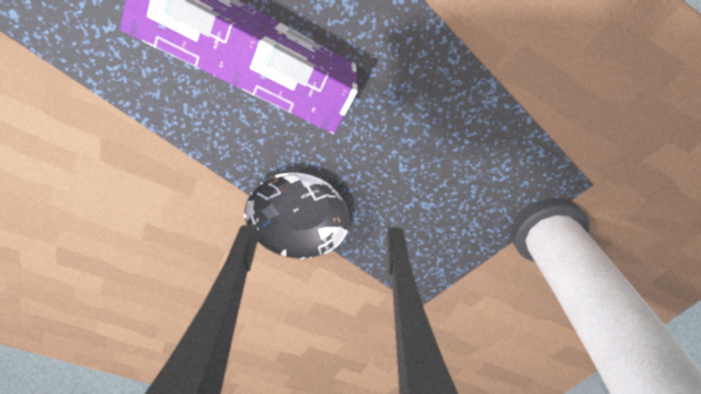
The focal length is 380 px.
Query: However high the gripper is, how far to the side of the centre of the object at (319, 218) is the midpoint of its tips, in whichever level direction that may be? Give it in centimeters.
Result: 18.0 centimeters
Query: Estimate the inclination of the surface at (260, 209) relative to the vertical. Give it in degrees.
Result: 46°
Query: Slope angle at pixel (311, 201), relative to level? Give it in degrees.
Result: 0°
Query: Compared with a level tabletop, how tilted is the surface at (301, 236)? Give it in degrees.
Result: 41°
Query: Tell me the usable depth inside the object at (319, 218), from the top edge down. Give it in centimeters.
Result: 2.7 centimeters
